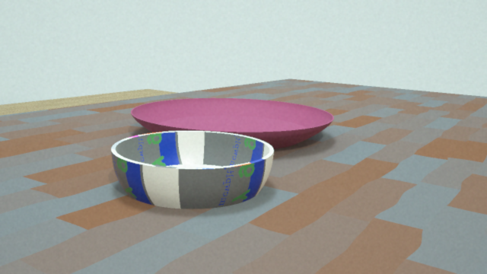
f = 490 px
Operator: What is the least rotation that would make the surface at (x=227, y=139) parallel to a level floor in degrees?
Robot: 86
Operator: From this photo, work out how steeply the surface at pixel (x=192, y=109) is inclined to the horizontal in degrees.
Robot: 37
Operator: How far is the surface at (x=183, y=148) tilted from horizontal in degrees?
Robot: 75
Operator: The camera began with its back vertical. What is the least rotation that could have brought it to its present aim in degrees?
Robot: 12
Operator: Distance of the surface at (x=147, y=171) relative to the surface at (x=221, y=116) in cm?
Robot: 29.7
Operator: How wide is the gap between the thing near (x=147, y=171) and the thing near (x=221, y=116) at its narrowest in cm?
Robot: 1.8
